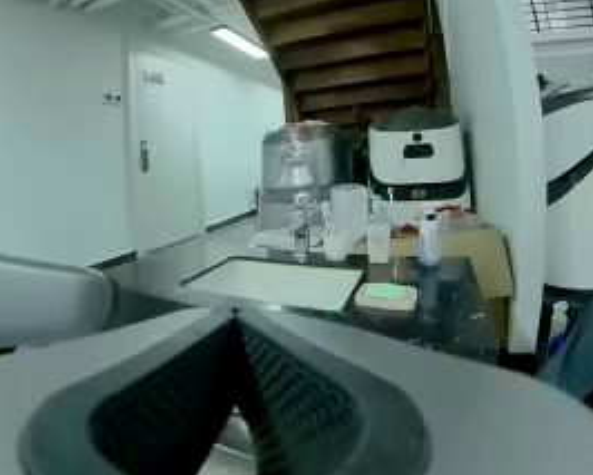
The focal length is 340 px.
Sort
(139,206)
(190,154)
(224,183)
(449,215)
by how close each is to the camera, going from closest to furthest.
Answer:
1. (449,215)
2. (139,206)
3. (190,154)
4. (224,183)

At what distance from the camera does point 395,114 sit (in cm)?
184.8

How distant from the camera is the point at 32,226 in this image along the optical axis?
6.339 feet

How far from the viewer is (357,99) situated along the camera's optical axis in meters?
2.843

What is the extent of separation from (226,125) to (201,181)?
0.907 meters

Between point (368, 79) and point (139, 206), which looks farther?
point (139, 206)

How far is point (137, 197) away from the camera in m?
2.834

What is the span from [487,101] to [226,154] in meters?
3.321

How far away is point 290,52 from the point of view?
2.503 meters

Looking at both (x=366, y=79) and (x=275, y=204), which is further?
(x=366, y=79)

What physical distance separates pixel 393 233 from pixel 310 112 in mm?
1777

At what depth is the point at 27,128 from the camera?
1.782 metres

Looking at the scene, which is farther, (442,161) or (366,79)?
(366,79)

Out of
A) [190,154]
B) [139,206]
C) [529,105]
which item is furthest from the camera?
[190,154]

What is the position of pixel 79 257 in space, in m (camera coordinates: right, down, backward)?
(-1.658, 0.232, -2.330)

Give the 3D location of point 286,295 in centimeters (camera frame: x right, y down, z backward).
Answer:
(-2.9, 18.1, -107.6)

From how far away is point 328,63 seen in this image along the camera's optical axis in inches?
97.70

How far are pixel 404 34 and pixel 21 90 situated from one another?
284.6 cm

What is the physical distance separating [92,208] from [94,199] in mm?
75

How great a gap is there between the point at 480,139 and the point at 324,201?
96.5 cm

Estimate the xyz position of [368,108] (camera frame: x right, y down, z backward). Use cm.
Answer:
(68.9, -114.6, -290.6)

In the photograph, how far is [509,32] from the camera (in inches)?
37.22

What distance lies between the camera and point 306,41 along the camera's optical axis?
2.331 metres
